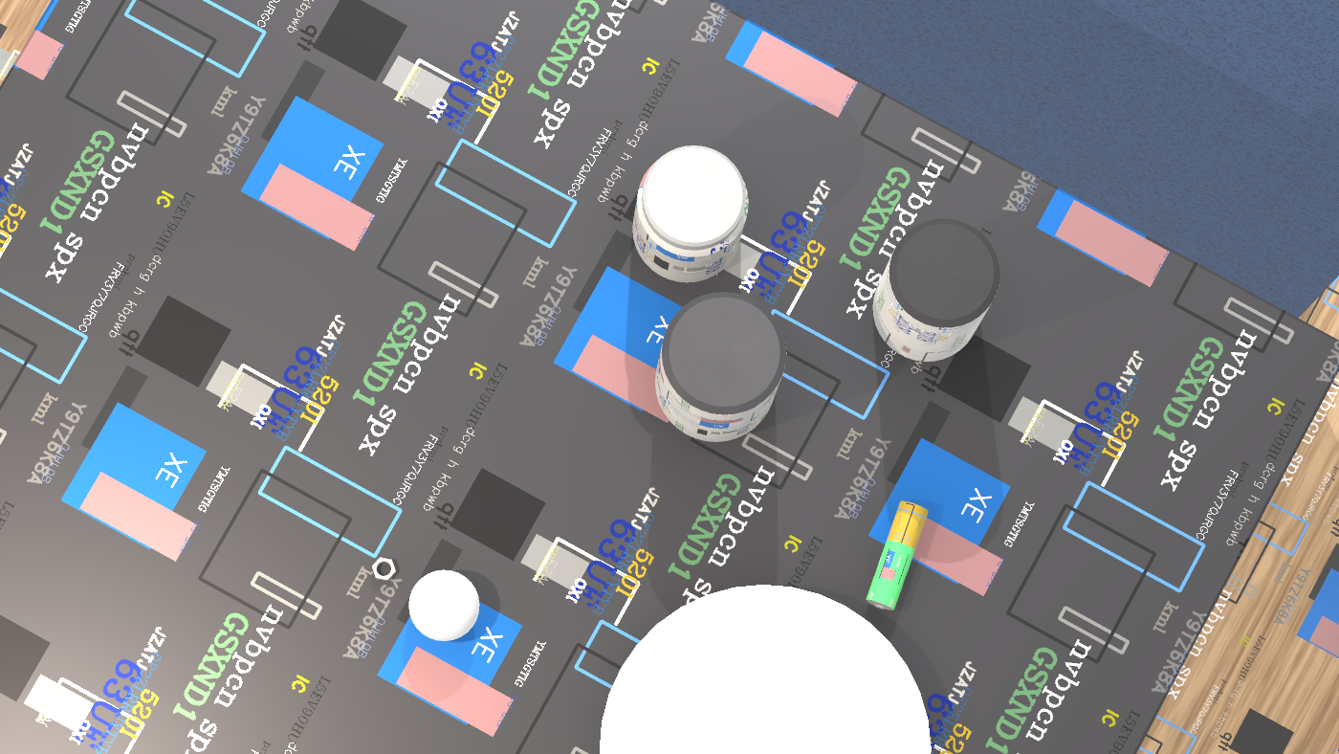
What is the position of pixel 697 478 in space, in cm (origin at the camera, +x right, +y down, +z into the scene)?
(1.7, 6.2, 280.2)

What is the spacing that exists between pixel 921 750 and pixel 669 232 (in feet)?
1.143

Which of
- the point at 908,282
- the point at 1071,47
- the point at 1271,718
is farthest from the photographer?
the point at 1271,718

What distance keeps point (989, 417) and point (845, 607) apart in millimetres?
153

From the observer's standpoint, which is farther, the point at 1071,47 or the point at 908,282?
the point at 1071,47

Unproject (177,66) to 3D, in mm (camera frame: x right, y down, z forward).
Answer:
(-305, -192, 2834)

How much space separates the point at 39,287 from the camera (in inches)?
110.47

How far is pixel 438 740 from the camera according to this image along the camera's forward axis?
9.081 feet

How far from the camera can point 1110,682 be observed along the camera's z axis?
2.791 m

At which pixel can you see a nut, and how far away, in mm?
(381, 562), 2780 mm

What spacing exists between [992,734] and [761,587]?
6.60 inches

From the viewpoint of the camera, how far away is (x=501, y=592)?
2.785 meters

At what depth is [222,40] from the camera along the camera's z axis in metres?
2.838

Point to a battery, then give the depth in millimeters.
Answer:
[897,555], 2781 millimeters

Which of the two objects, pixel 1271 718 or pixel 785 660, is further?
pixel 1271 718

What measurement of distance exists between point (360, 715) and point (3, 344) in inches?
12.45

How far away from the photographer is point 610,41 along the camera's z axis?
2848 mm

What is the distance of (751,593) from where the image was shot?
109.00 inches

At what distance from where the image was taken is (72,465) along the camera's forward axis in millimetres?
2788
